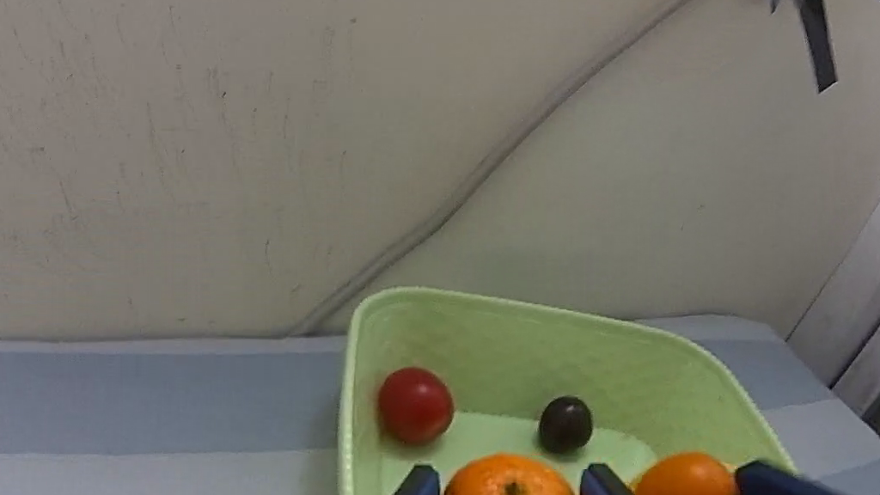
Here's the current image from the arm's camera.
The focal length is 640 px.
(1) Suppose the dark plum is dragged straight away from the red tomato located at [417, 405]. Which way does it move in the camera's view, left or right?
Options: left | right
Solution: right
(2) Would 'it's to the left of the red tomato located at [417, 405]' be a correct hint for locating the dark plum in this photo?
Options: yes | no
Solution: no
